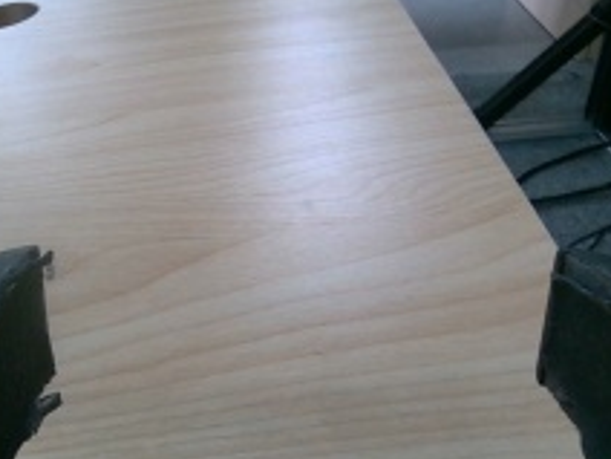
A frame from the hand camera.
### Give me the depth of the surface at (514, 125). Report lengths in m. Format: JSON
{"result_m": 1.580}

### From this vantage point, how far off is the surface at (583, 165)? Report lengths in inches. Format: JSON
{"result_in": 57.0}

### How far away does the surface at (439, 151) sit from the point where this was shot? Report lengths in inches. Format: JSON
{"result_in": 9.7}

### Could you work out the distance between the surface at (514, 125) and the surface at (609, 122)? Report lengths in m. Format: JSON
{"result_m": 0.201}

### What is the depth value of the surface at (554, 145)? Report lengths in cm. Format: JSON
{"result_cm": 150.4}

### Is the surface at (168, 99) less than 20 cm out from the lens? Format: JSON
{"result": false}

